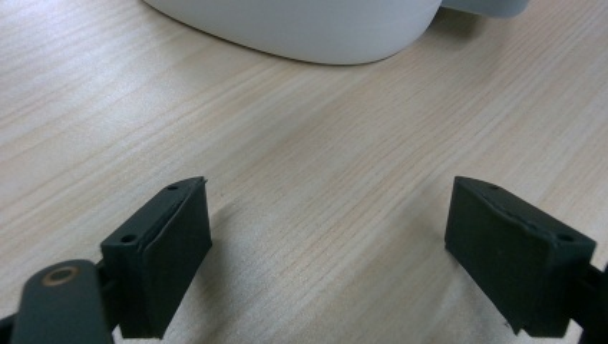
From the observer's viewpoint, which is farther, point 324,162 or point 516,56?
point 516,56

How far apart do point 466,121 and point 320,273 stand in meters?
0.09

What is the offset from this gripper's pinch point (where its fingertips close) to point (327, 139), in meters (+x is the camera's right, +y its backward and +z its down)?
(0.000, -0.013, -0.021)

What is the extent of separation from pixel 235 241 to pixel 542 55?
0.559 ft

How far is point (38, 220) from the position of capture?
107 mm

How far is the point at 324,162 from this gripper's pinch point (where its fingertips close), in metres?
0.01

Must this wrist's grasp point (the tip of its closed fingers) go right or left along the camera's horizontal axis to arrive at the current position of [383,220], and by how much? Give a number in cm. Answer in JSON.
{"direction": "right", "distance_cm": 1.9}

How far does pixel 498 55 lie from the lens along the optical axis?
152 millimetres

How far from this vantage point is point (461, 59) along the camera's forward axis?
15.0cm

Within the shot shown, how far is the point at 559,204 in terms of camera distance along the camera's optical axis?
115 mm

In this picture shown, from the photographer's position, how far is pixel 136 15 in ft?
0.53

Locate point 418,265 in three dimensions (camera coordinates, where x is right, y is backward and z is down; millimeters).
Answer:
(38, -103, 31)

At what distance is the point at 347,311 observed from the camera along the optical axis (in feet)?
0.32

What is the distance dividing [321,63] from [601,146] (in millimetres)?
123

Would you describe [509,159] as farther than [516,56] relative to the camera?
No

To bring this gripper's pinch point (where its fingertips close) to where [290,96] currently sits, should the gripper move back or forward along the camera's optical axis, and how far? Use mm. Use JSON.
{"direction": "forward", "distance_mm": 23}

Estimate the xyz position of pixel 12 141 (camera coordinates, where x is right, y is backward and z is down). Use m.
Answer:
(-0.116, -0.122, -0.012)

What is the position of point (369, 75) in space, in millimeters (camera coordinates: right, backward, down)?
(30, -144, -45)

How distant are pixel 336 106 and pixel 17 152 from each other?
12.8cm

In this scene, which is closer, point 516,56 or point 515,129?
point 515,129

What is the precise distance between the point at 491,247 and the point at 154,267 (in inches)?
2.98

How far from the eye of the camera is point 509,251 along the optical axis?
0.07 metres

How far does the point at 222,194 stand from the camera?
0.373 feet

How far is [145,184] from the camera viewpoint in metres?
0.12
